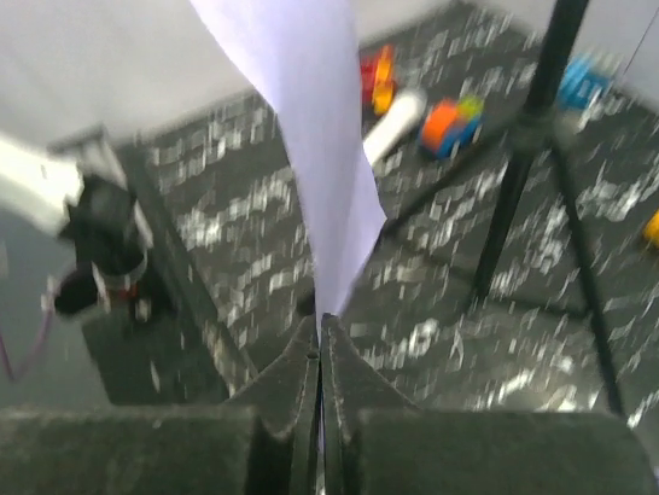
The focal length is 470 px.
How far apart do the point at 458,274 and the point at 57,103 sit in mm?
651

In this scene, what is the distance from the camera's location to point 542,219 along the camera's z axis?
60.9cm

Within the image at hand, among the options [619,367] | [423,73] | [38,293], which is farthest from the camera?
[423,73]

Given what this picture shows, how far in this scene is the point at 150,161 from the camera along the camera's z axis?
74.8 centimetres

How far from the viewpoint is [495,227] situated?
0.440m

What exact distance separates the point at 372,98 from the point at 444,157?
6.07 inches

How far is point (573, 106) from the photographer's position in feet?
2.271

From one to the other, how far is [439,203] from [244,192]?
276 millimetres

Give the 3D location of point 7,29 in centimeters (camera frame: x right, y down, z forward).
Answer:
(-43.2, -29.2, 63.6)

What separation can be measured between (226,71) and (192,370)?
1.784 ft

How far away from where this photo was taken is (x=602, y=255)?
569 millimetres

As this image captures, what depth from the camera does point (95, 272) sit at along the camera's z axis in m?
0.567

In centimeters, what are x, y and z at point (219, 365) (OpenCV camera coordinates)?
(-12.6, 13.5, 53.6)

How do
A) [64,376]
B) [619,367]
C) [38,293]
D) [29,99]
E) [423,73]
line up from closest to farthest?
[619,367] → [64,376] → [38,293] → [29,99] → [423,73]

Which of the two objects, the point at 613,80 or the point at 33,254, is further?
the point at 613,80

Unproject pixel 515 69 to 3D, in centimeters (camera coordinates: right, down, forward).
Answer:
(31.0, -29.5, 79.2)

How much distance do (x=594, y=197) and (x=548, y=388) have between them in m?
0.280

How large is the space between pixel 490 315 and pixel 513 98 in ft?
1.288

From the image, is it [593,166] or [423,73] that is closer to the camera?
[593,166]

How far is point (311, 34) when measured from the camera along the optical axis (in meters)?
0.125

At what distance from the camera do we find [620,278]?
1.803 feet

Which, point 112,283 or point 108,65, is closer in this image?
point 112,283

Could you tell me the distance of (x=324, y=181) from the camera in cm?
13.3
